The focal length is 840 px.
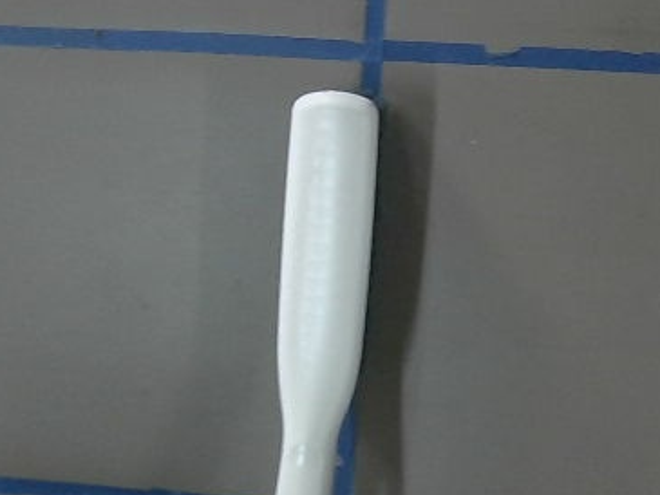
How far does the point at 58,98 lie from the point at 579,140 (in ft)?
0.86

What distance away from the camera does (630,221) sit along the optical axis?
39.2cm

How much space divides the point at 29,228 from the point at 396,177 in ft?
0.64

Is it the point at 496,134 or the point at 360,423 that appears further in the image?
the point at 360,423

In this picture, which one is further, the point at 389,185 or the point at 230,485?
the point at 230,485

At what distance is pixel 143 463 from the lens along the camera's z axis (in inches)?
18.10

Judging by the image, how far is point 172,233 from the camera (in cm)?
43.9

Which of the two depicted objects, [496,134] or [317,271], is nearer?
[317,271]

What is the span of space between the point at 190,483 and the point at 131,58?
0.728ft

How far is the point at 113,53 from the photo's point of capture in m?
0.43

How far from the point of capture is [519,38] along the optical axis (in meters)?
0.39

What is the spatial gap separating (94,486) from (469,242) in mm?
239

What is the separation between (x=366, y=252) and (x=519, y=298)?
8.8 centimetres

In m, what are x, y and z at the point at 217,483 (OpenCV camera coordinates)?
(-0.058, 0.123, 0.453)

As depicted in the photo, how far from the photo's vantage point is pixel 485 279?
41.0 centimetres

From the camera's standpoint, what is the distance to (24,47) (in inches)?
17.32

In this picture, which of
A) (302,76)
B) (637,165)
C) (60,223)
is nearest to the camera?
(637,165)

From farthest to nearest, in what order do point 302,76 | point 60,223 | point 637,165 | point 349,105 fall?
1. point 60,223
2. point 302,76
3. point 637,165
4. point 349,105

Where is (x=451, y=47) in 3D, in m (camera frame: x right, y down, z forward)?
(0.058, -0.097, 0.396)

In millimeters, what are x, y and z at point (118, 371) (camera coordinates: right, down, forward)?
(-110, 64, 456)

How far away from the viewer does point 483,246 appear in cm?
40.8

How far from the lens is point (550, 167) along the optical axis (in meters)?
0.40

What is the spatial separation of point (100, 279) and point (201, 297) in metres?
0.06
